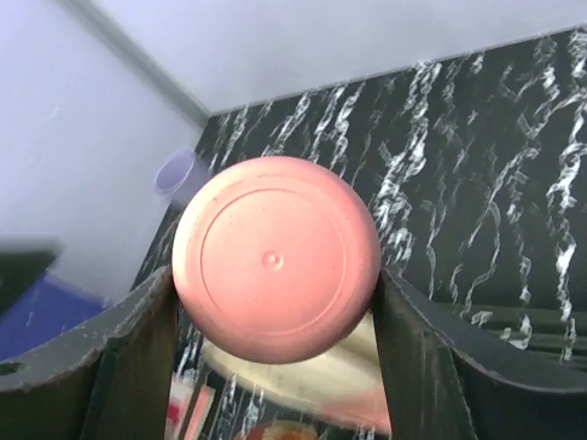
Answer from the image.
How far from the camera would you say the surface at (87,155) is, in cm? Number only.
85
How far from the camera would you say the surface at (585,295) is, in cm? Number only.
46
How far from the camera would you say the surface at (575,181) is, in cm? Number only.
52
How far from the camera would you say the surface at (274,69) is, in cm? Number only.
87
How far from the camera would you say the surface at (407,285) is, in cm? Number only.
13
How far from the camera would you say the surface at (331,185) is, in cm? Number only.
13
